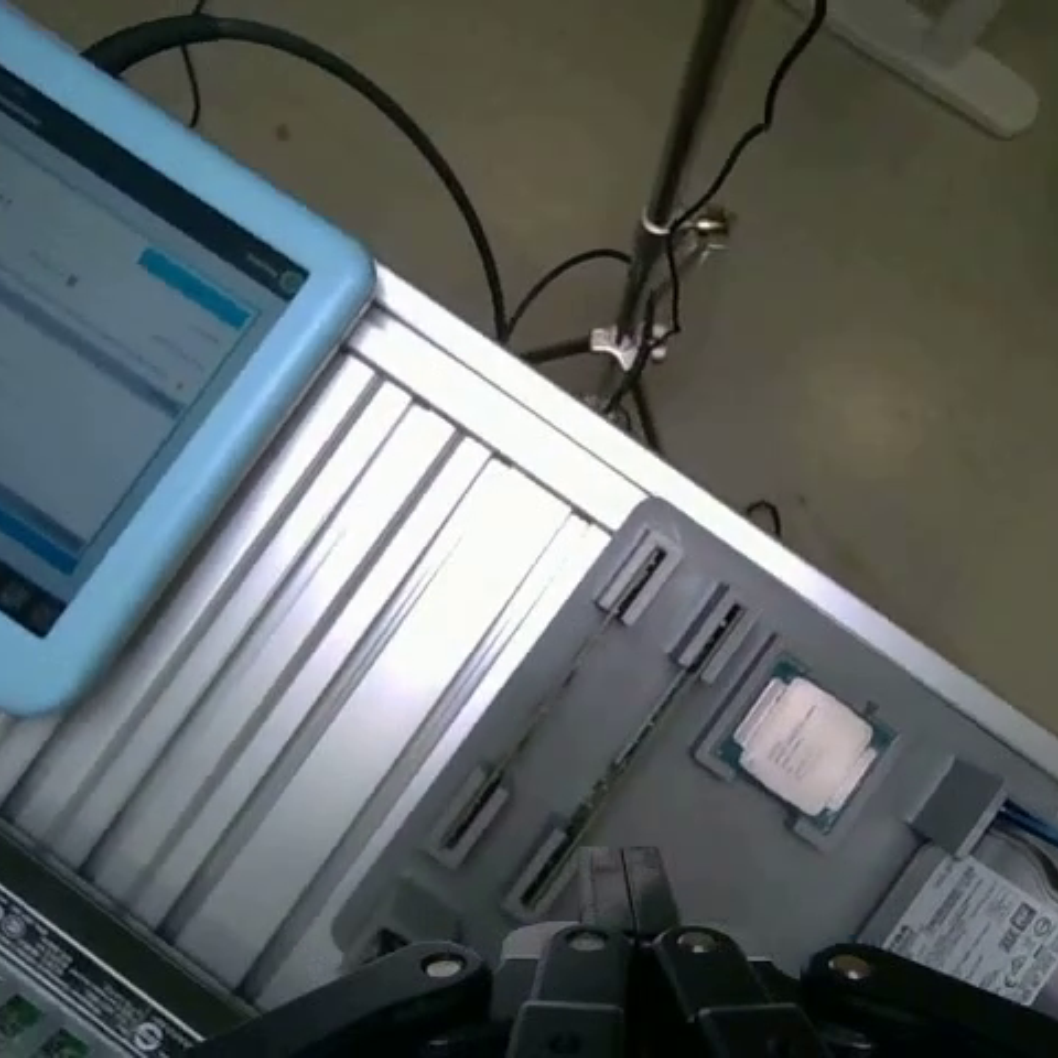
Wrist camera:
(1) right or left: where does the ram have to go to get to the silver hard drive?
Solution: right
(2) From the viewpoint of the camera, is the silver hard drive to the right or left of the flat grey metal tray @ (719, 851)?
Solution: right
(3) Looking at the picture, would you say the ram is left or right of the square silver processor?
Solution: left
